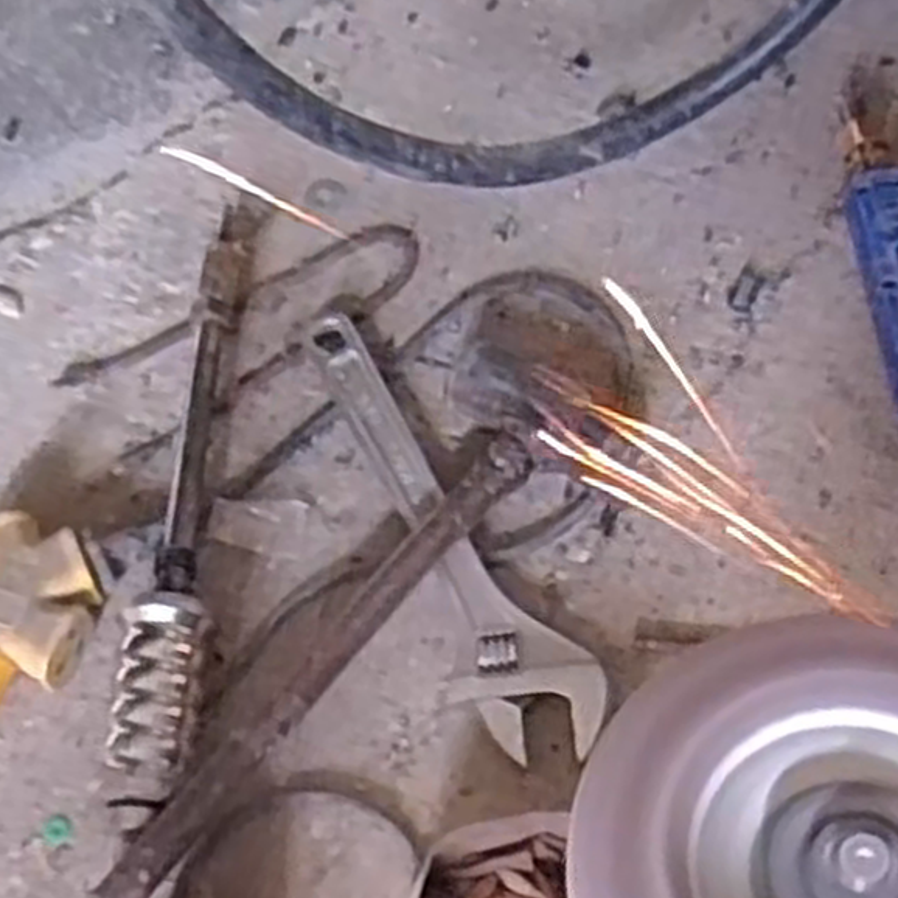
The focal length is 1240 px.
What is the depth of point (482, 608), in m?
0.655
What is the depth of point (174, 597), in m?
0.653
